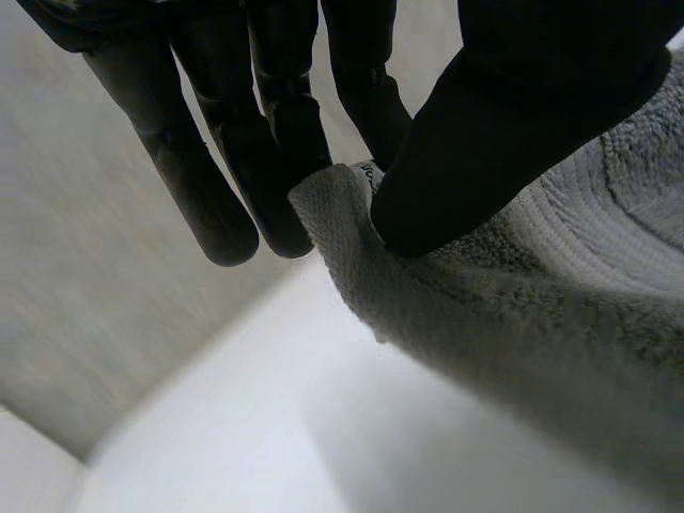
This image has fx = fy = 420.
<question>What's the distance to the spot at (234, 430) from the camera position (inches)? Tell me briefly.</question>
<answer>Estimated at 15.2 in.</answer>
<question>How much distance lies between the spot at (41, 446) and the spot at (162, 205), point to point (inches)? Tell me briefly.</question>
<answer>About 13.1 in.</answer>
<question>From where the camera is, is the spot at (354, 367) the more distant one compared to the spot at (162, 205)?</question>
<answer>No.</answer>
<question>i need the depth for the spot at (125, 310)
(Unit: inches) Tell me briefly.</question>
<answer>Somewhere near 22.0 in.</answer>
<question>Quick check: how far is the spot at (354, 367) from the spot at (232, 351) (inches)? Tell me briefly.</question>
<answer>About 9.4 in.</answer>
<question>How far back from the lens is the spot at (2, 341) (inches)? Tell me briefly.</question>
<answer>Its depth is about 20.3 in.</answer>
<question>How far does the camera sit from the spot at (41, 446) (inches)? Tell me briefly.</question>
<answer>Approximately 20.2 in.</answer>
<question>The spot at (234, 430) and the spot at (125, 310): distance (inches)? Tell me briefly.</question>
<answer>10.8 in or so.</answer>
